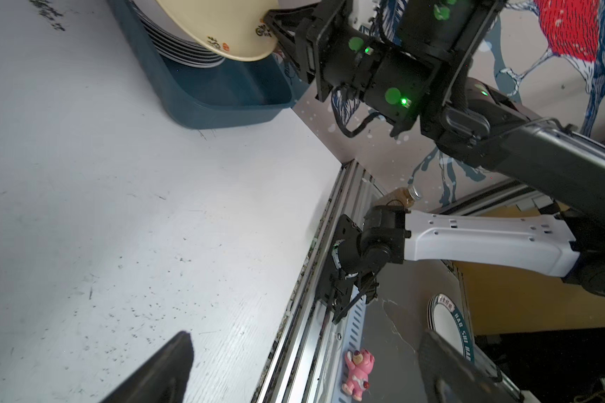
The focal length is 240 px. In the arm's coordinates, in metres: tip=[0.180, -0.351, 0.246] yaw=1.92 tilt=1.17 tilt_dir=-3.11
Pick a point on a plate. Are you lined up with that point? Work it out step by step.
Plate: pixel (223, 24)
Going straight down, the gripper lands at: (167, 366)
Offset right in the picture ≈ -0.068 m (measured parallel to the ground, though from here the point appears right of the landing spot)
Offset up in the picture ≈ 0.290 m
Picture right, in the arm's axes = (cos(yaw), sin(yaw)) = (cos(1.92), sin(1.92)) = (-0.342, 0.940)
Picture up, in the arm's axes = (-sin(yaw), cos(yaw)) = (-0.940, -0.342)
Move = offset right × picture right + offset up × picture up = -0.068 × (-0.342, 0.940) + 0.290 × (-0.940, -0.342) = (-0.249, -0.163) m
Target = tip + move = (0.180, -0.351) + (-0.249, -0.163) = (-0.069, -0.514) m
Length of the move = √((-0.249)² + (-0.163)²) = 0.298 m
Lined up (within 0.02 m)? 0.298 ≥ 0.02, so no
